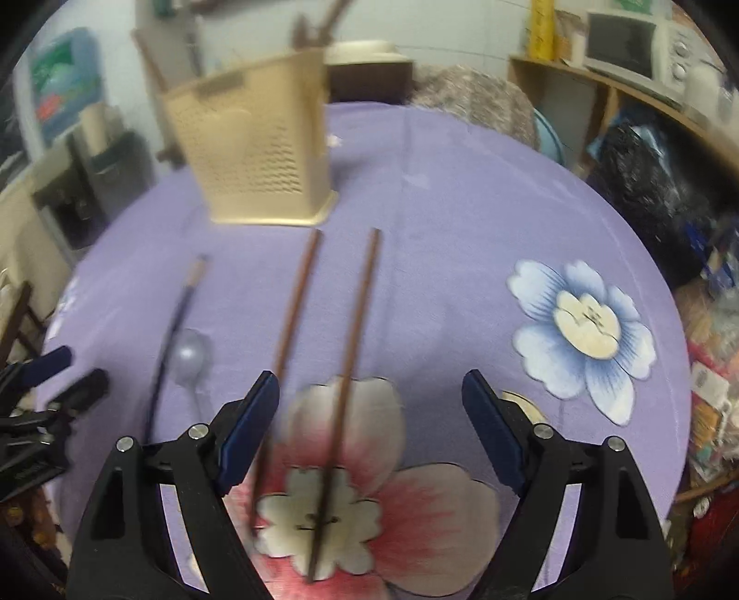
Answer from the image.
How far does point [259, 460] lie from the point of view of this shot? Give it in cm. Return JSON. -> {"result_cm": 12}
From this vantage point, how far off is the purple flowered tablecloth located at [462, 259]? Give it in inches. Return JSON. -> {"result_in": 8}
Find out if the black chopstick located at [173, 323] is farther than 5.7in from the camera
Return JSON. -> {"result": true}
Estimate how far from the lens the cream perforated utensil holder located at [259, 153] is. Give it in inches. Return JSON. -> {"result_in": 8}
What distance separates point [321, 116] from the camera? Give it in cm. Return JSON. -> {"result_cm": 20}
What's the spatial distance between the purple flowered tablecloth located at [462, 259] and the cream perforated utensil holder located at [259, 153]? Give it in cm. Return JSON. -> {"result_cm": 18}
